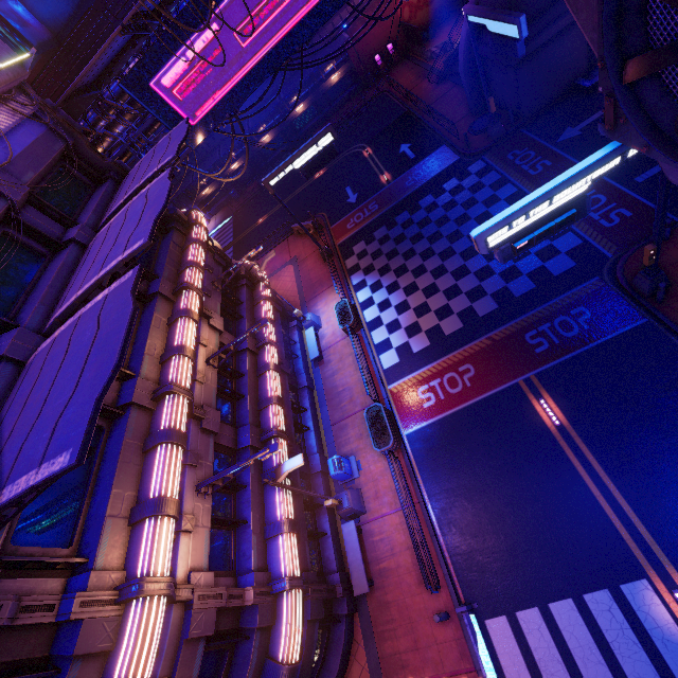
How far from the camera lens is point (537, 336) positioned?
48.0 feet

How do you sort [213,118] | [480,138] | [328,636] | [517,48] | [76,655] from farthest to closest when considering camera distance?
[480,138], [213,118], [517,48], [328,636], [76,655]

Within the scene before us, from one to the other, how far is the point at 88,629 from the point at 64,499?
286cm

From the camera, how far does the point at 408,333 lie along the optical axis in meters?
18.5

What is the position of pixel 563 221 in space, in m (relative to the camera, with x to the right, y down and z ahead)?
(6.53, -3.41, 9.88)

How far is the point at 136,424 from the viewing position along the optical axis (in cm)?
959

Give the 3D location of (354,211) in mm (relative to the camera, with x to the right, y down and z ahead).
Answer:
(1243, -10332, 27438)

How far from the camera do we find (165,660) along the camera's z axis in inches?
297

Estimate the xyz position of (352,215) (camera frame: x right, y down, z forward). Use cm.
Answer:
(107, -994, 2730)

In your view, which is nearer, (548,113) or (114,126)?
(114,126)

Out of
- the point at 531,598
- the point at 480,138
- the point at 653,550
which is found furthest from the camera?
the point at 480,138

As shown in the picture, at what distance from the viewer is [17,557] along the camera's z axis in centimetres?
639

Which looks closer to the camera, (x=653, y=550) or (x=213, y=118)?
(x=653, y=550)

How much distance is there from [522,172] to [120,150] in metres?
23.0

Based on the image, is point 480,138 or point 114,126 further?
point 480,138

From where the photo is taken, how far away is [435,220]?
70.9ft

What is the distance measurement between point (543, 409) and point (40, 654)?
15369 mm

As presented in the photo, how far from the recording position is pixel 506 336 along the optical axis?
15375mm

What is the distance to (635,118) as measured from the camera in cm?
609

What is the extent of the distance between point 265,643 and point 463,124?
30.7 metres

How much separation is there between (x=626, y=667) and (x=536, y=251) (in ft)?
50.0

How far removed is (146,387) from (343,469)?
30.0ft

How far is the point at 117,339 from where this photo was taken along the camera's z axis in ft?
17.6
